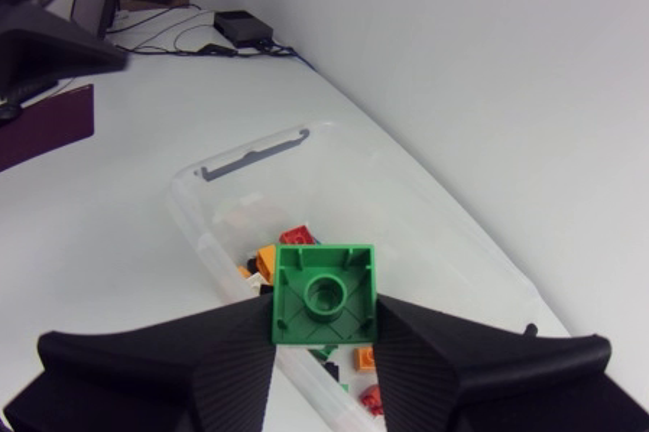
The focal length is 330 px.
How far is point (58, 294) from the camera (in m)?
0.302
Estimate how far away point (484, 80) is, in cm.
46.3
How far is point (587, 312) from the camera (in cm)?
40.3
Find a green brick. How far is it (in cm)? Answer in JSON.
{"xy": [318, 288], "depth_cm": 10.2}
